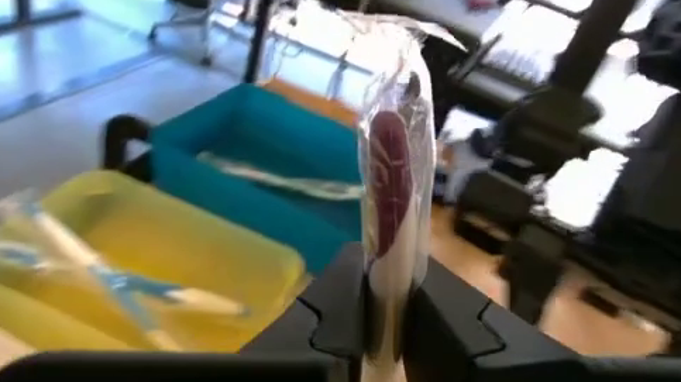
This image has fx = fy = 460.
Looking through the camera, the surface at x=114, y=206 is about 37.4 cm away.
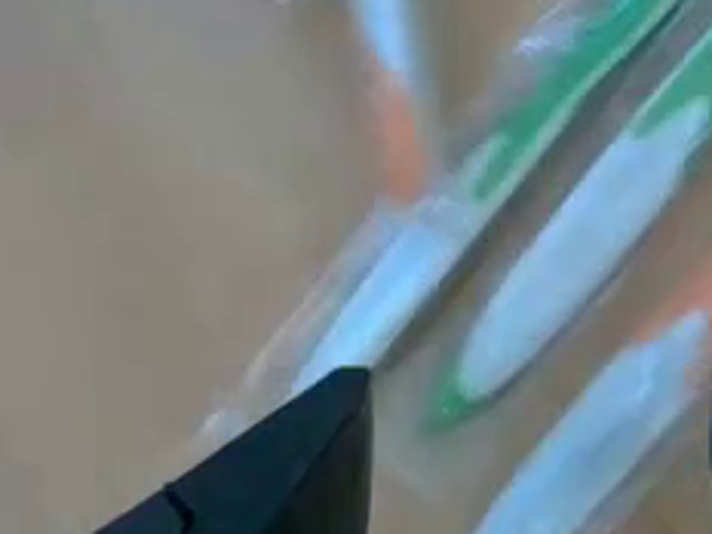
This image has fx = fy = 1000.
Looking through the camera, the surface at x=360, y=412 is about 9.5 cm away.
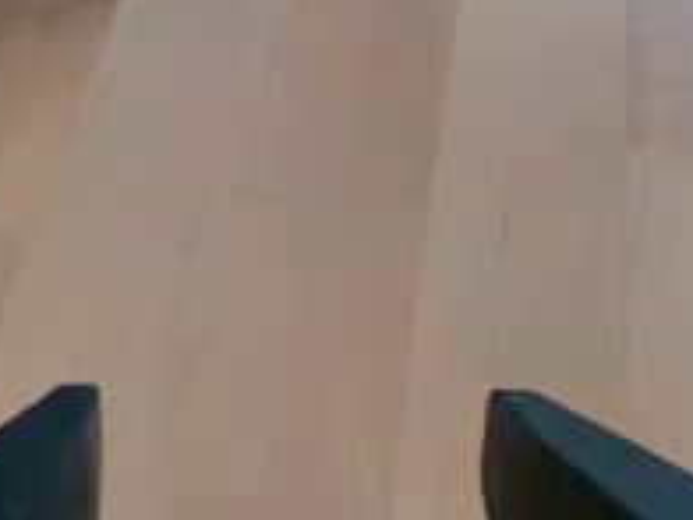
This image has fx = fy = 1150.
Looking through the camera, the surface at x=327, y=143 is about 29.6 cm away.
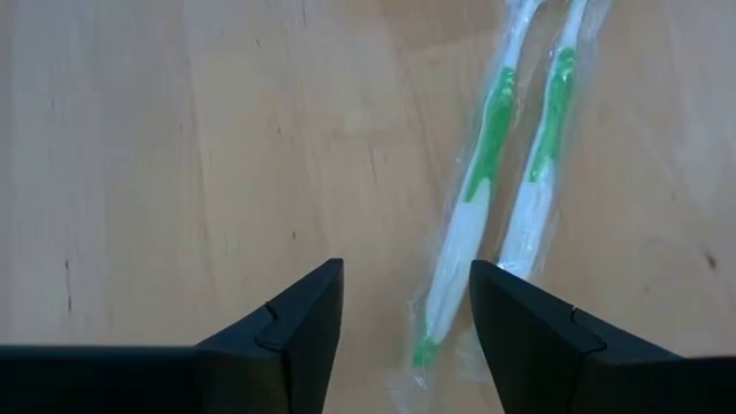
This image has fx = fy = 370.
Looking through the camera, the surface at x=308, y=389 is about 7.1 cm away.
